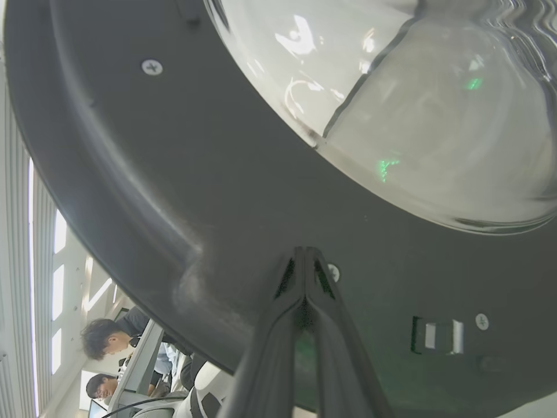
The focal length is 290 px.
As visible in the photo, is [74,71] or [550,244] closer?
[74,71]

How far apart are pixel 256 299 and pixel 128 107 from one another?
0.260 feet

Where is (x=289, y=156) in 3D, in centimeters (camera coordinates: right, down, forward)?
(0.5, -2.1, 11.8)

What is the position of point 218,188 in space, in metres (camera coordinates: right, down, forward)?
(-0.021, -0.007, 0.105)

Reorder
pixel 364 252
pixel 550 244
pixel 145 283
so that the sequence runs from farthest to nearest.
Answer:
pixel 550 244
pixel 364 252
pixel 145 283

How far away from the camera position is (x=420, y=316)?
109 mm

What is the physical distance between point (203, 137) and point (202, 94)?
1.9cm

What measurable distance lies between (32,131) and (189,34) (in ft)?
0.216

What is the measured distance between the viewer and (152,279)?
0.091 metres

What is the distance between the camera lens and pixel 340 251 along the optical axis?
11.0 cm

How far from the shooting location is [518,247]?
0.439ft

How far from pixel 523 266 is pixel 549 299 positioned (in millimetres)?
20

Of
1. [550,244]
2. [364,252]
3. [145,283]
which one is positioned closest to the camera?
[145,283]

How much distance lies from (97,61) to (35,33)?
22 mm

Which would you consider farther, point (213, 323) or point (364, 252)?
point (364, 252)

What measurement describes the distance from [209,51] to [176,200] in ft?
0.212

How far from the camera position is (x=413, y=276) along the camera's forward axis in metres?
0.114

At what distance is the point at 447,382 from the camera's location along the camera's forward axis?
10.3cm

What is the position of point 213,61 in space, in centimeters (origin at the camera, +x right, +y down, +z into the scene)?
(-2.6, -6.0, 11.9)

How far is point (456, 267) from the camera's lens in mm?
120

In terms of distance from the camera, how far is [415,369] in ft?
0.336

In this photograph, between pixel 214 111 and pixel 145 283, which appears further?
pixel 214 111

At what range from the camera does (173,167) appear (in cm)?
10.2
